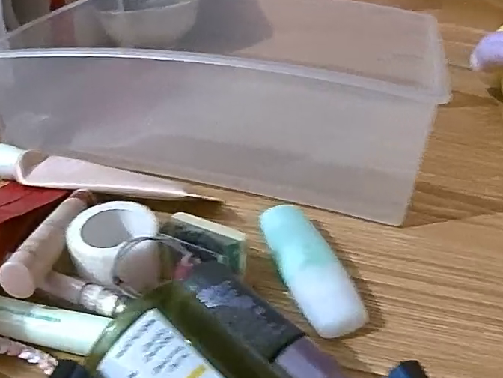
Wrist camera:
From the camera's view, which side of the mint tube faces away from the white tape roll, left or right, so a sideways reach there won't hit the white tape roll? Right.
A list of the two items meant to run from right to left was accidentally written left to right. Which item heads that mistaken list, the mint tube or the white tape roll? The white tape roll.
